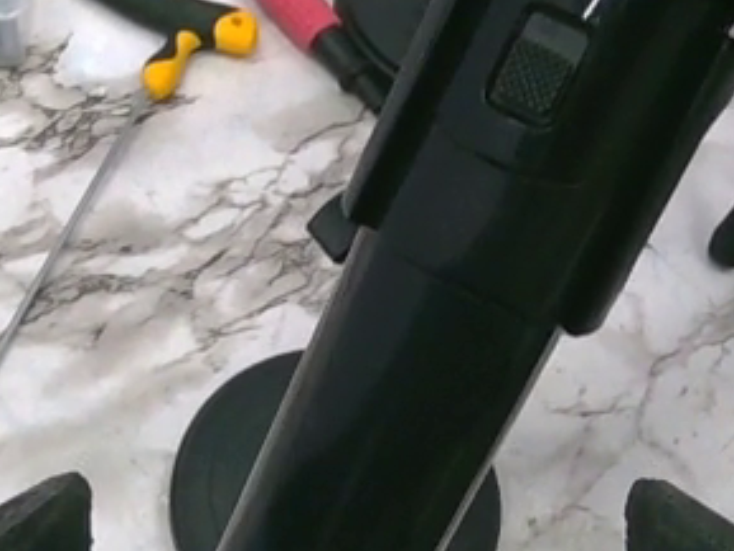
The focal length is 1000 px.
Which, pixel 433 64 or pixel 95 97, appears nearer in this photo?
pixel 433 64

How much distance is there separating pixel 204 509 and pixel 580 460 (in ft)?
0.467

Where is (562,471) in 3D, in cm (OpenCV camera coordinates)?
(7.3, 7.3, 36.6)

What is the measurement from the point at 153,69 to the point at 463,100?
29.1 cm

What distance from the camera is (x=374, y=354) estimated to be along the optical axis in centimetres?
15.1

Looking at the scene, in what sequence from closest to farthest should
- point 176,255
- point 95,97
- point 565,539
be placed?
point 565,539 < point 176,255 < point 95,97

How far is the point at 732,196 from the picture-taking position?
0.452m

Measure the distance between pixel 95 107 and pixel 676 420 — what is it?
263mm

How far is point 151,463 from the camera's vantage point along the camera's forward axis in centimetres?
33.8

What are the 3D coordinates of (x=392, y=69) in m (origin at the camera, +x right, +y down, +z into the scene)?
(0.011, -0.086, 0.433)

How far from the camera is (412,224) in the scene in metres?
0.146

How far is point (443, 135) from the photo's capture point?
0.143 m

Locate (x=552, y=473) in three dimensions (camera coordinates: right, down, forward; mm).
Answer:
(69, 74, 364)

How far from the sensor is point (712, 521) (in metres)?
0.120

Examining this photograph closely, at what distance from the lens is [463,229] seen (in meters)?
0.143

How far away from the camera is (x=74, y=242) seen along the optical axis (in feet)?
1.237

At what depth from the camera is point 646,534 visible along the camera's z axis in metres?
0.135

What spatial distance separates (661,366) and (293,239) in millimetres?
156

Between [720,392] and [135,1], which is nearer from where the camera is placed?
[720,392]

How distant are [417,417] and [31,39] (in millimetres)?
328

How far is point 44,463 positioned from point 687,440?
0.785ft

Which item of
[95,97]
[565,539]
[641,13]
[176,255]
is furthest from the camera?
[95,97]

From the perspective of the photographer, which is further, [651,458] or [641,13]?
[651,458]
